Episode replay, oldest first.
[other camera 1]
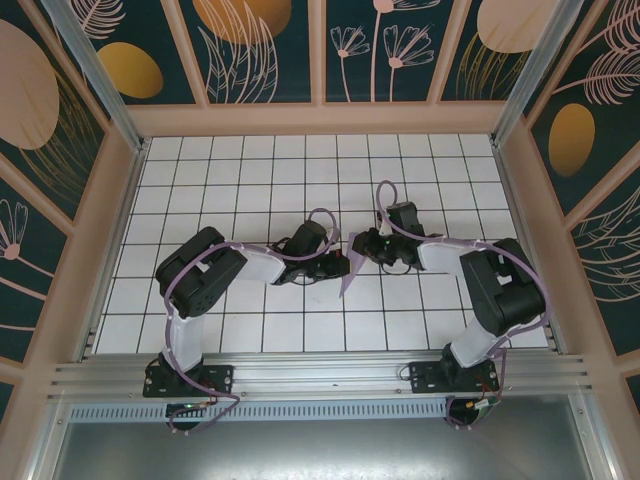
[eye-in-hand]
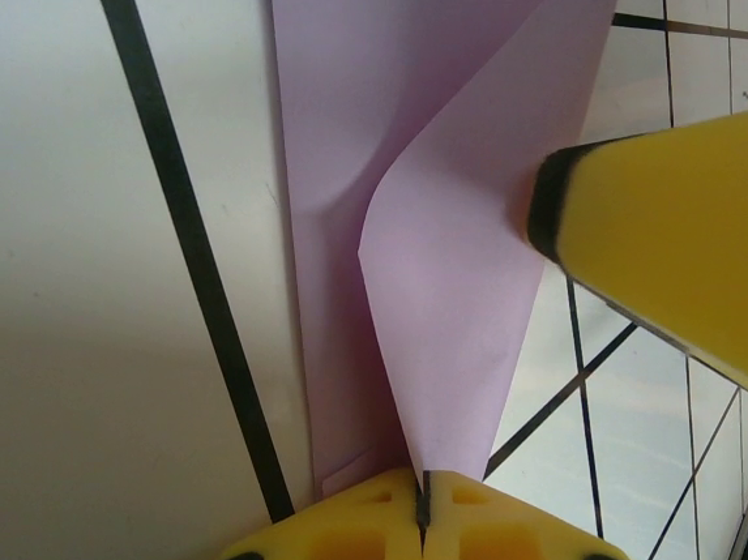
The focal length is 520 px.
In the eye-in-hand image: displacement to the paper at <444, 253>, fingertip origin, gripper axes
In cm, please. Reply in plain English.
It's 0.4 cm right, 3.8 cm up and 2.5 cm forward.
